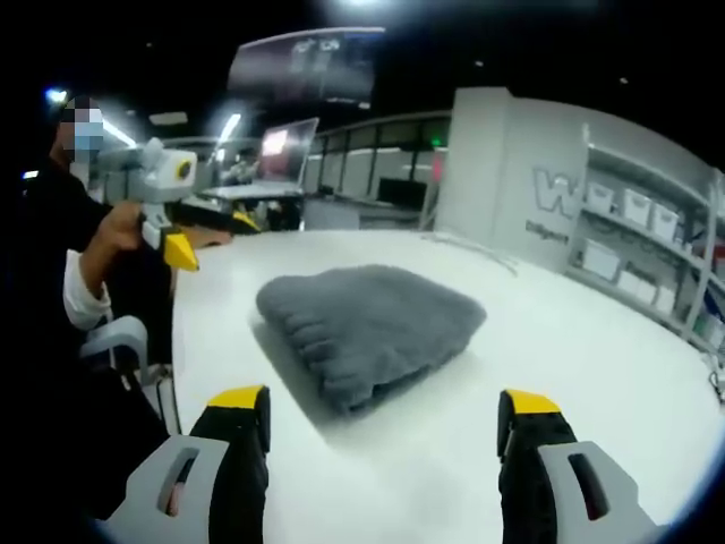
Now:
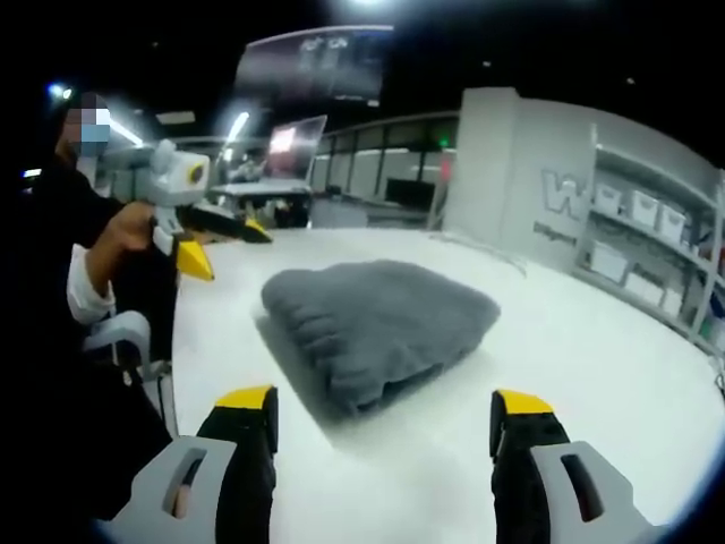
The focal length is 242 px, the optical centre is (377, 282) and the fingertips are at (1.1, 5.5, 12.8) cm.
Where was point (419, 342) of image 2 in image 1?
[407, 346]
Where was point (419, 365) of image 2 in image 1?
[406, 368]
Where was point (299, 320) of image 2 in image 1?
[293, 326]
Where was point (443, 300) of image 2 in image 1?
[431, 305]
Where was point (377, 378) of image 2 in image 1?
[366, 380]
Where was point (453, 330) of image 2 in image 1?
[439, 334]
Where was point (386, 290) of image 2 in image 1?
[377, 296]
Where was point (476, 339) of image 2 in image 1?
[462, 342]
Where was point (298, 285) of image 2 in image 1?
[292, 291]
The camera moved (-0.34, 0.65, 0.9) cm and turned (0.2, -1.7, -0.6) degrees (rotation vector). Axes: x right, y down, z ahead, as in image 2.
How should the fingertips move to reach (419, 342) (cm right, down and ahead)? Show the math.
Match in image 1: (407, 346)
Lens distortion: small
Corrected for the turn = (407, 346) rotated by (-0.2, 1.7, 0.6) degrees = (414, 348)
Disparity in y = 348 - 342 = 6 px, too small to triangulate
Depth by eye ≈ 16.2 cm
Right of the camera ≈ 2.9 cm
Down from the camera ≈ 4.2 cm
Offset = (right, down, depth) - fingertips = (2.9, 4.2, 16.2) - (1.1, 5.5, 12.8) = (1.8, -1.3, 3.4) cm
If I closed now, would that point be between the fingertips? no
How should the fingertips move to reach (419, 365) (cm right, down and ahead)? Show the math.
Match in image 1: (406, 368)
Lens distortion: small
Corrected for the turn = (406, 368) rotated by (-0.2, 1.7, 0.6) degrees = (412, 370)
Disparity in x = 412 - 419 = -7 px, too small to triangulate
Depth by eye ≈ 15.0 cm
Right of the camera ≈ 2.8 cm
Down from the camera ≈ 5.5 cm
Offset = (right, down, depth) - fingertips = (2.8, 5.5, 15.0) - (1.1, 5.5, 12.8) = (1.7, 0.0, 2.2) cm
If I closed now, would that point be between the fingertips? no
